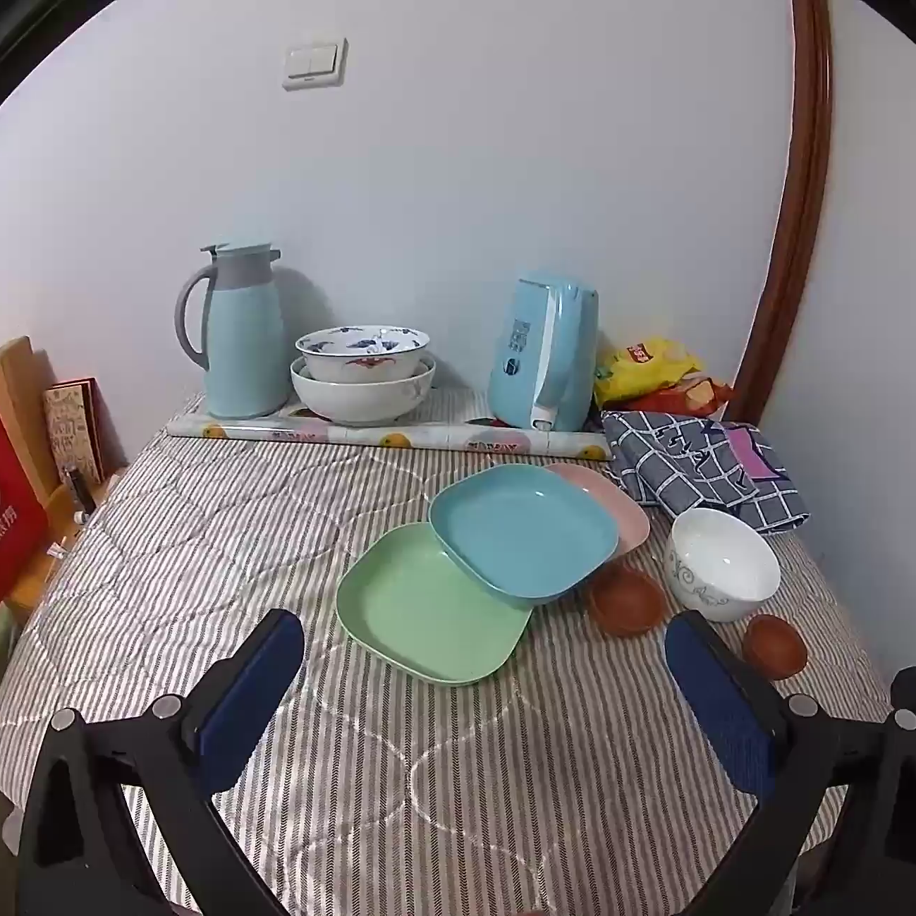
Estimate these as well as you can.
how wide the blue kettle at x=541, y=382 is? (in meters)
Close to 0.129 m.

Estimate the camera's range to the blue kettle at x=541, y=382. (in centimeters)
Approximately 51.1 cm.

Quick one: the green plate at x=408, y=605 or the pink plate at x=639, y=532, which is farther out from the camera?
The pink plate is further.

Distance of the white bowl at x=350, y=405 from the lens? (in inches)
Close to 19.0 in.

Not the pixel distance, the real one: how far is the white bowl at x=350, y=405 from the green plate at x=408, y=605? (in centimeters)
That's roughly 26.0 cm.

